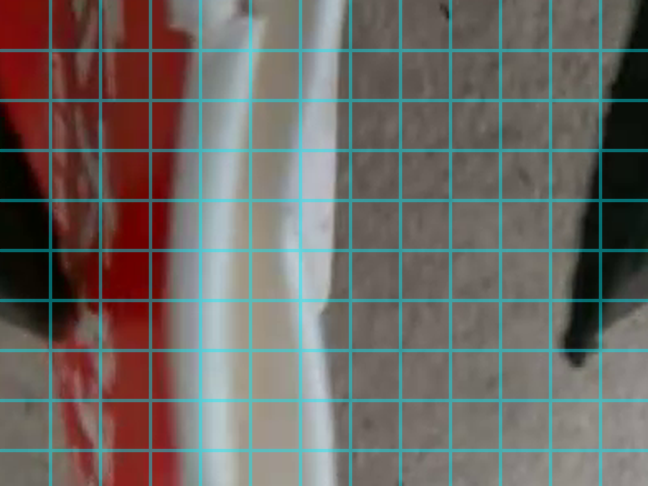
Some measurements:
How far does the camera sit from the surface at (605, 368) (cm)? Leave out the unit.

18.8

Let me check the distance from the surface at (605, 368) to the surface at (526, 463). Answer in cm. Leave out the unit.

2.8

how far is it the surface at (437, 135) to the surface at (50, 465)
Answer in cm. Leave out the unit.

11.4

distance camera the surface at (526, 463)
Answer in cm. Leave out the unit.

20.0

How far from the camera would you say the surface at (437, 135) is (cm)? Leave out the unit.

16.9

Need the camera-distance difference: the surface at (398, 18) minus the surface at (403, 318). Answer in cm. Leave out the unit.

-2.6

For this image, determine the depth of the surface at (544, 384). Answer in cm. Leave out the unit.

19.1

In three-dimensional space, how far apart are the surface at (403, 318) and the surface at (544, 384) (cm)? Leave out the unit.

3.7

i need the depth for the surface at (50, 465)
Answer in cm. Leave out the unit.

20.4

